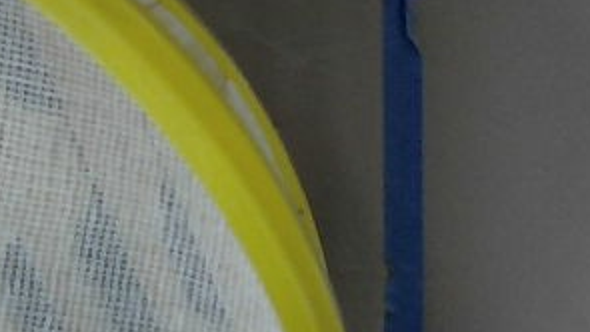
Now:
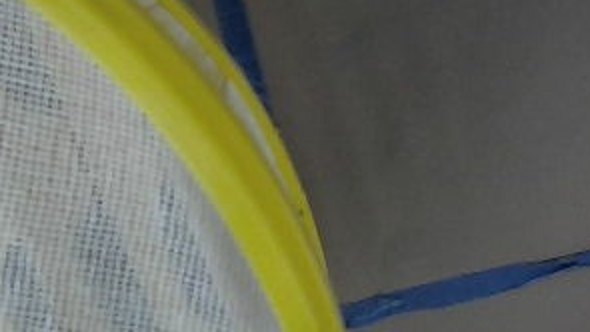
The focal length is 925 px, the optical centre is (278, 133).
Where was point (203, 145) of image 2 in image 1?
moved
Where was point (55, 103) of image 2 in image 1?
moved
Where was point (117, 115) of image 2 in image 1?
moved
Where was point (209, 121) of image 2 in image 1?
moved
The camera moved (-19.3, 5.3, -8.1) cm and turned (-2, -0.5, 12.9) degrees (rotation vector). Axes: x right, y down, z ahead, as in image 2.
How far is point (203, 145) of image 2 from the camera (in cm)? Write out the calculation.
Same point in image 1: it moved, so can't triangulate
Depth ≈ 11.9 cm
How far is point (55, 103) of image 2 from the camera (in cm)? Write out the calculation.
Same point in image 1: it moved, so can't triangulate
Depth ≈ 15.4 cm
